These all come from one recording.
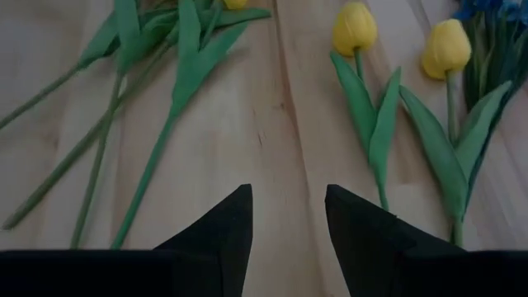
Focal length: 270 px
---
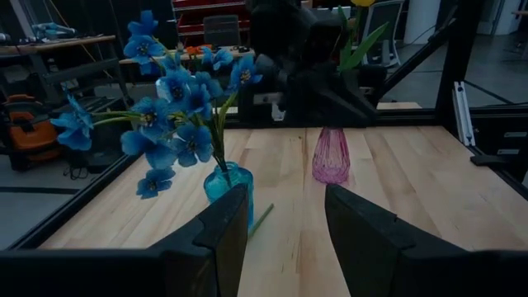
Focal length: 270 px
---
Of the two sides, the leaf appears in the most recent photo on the right.
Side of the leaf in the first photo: right.
